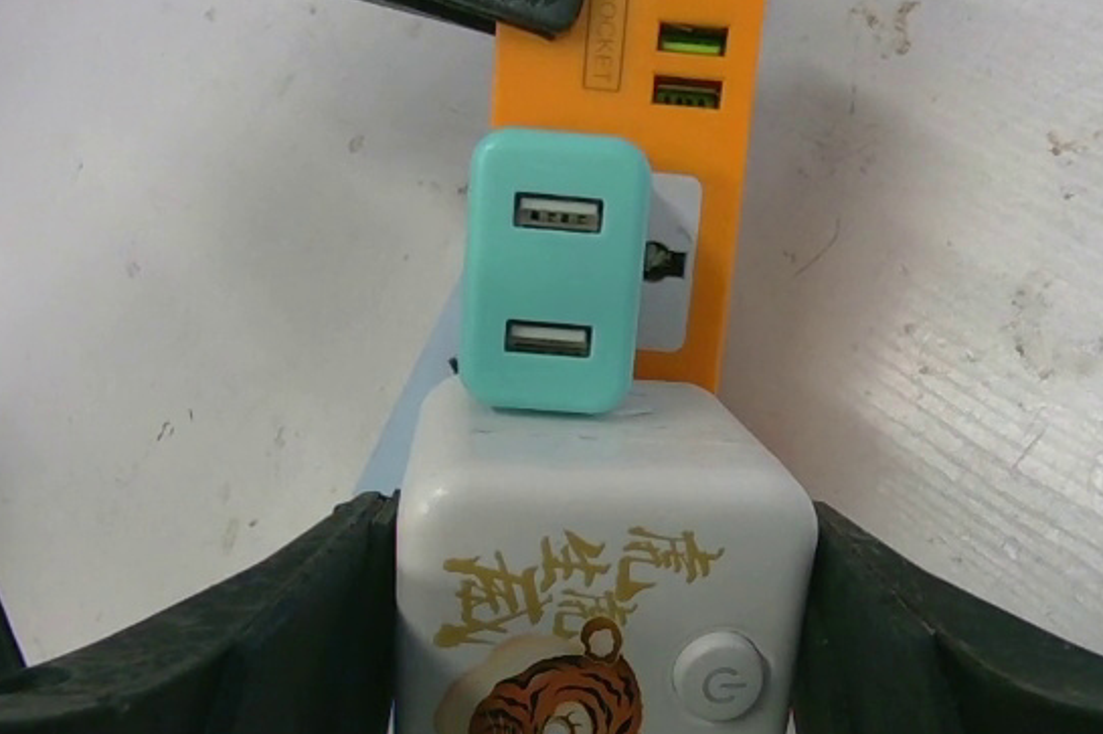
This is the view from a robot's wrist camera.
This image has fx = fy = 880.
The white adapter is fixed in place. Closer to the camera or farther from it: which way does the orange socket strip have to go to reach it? Closer.
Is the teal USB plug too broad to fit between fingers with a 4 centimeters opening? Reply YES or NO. NO.
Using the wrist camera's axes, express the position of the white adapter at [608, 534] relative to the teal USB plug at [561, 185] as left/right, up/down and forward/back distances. Right by 0.7 centimeters, down by 4.8 centimeters, back by 1.4 centimeters.
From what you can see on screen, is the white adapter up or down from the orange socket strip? Down.
